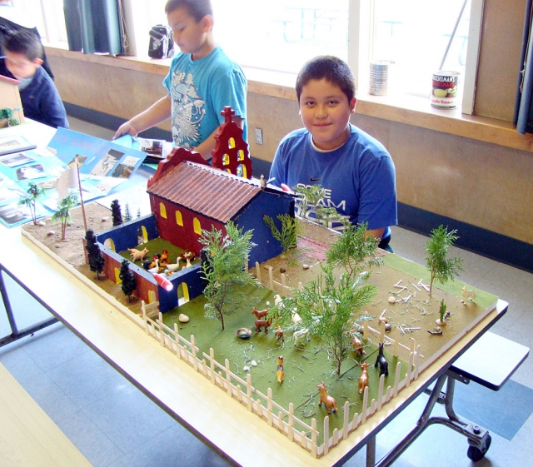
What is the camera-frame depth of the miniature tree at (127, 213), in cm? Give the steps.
Opposite edges: (126, 203), (128, 221)
Real size across the view ≈ 6.7 cm
Apparent size = sqrt((128 - 126)^2 + (221 - 203)^2) = 18 px
Focal length ≈ 550 px
Depth = focal length * real size / apparent size = 550 * 6.7 / 18 = 204.7 cm
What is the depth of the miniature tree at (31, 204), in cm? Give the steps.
Opposite edges: (42, 187), (34, 224)
Real size across the view ≈ 14.5 cm
Apparent size = sqrt((42 - 34)^2 + (224 - 187)^2) = 38 px
Depth = focal length * real size / apparent size = 550 * 14.5 / 38 = 209.9 cm
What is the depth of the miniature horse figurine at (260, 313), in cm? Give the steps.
Opposite edges: (251, 312), (267, 312)
Real size across the view ≈ 4.4 cm
Apparent size = 267 - 251 = 16 px
Depth = focal length * real size / apparent size = 550 * 4.4 / 16 = 151.2 cm
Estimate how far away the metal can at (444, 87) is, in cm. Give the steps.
Opposite edges: (444, 70), (444, 108)
Real size across the view ≈ 22.2 cm
Apparent size = 108 - 70 = 38 px
Depth = focal length * real size / apparent size = 550 * 22.2 / 38 = 321.3 cm
